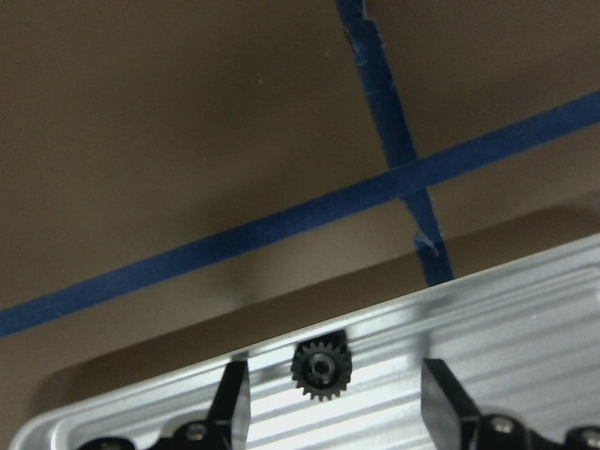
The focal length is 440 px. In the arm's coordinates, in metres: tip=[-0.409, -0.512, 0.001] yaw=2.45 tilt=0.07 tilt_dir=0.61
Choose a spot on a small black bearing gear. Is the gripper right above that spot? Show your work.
Small black bearing gear: pixel (322, 363)
Where the gripper would land: (333, 381)
Offset right in the picture ~ -0.004 m
Offset up in the picture ~ 0.010 m
Picture right, in the arm's axes = (cos(yaw), sin(yaw)) = (cos(2.45), sin(2.45)) = (-0.770, 0.638)
Picture up, in the arm's axes = (-sin(yaw), cos(yaw)) = (-0.638, -0.770)
Move = offset right * picture right + offset up * picture up = -0.004 * (-0.770, 0.638) + 0.010 * (-0.638, -0.770) = (-0.003, -0.010) m
Goal = tip + move = (-0.409, -0.512) + (-0.003, -0.010) = (-0.412, -0.522) m
Distance to move = sqrt((-0.003)**2 + (-0.010)**2) = 0.010 m
Lined up (within 0.02 m)? 0.010 < 0.02, so yes
